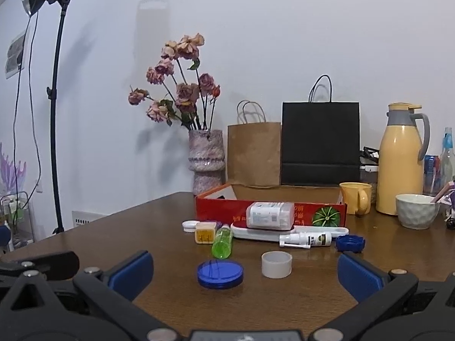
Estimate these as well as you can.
Question: Which direction should the yellow mug be nudged, right or left, to bring it sideways toward the white cap @ 276,263 in the picture? Answer in JSON.
Answer: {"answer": "left"}

Question: A vertical line sweeps across the photo from right to left. Which does it reach last, the blue lid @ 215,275 or the tall yellow jug? Answer in JSON.
Answer: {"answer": "the blue lid"}

Question: Making a two-panel strip of the tall yellow jug and the white cap @ 276,263 arranged as they are in the photo, which panel goes on the right, the white cap @ 276,263 or the tall yellow jug? Answer in JSON.
Answer: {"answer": "the tall yellow jug"}

Question: With scissors working down from the picture's top, which of the tall yellow jug or the white bottle @ 306,238 do they reach first? Answer in JSON.
Answer: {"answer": "the tall yellow jug"}

Question: If the robot grabbed the white bottle @ 306,238 when it meant to grab the blue lid, did it err to the left or right? Answer in JSON.
Answer: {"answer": "right"}

Question: With equal real widths, which would appear wider in the image: the tall yellow jug or the blue lid? Answer in JSON.
Answer: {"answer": "the blue lid"}

